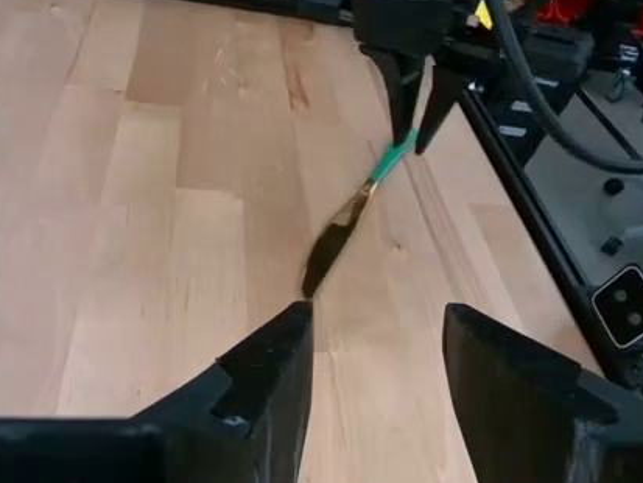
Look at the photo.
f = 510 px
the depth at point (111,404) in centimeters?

24.5 cm

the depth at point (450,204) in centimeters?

41.2 cm

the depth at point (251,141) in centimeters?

40.8 cm

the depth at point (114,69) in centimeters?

43.0 cm

